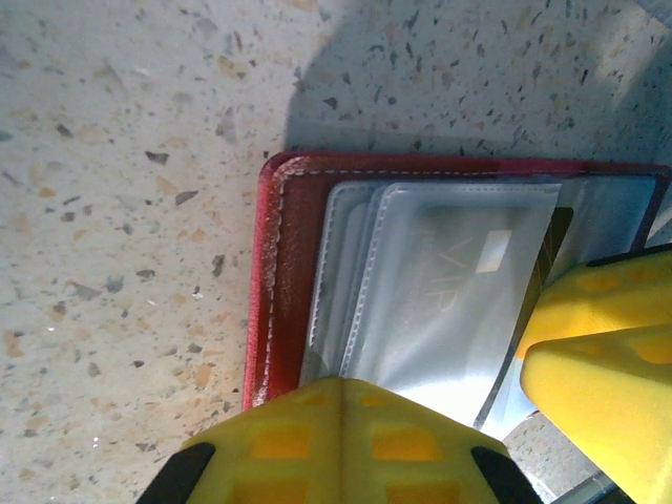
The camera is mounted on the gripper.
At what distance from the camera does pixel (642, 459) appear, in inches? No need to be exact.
3

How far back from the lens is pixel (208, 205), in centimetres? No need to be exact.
7

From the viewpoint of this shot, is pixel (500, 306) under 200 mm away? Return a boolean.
true

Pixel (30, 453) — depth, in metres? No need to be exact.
0.07

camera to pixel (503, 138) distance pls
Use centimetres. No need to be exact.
10

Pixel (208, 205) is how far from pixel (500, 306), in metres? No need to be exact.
0.08

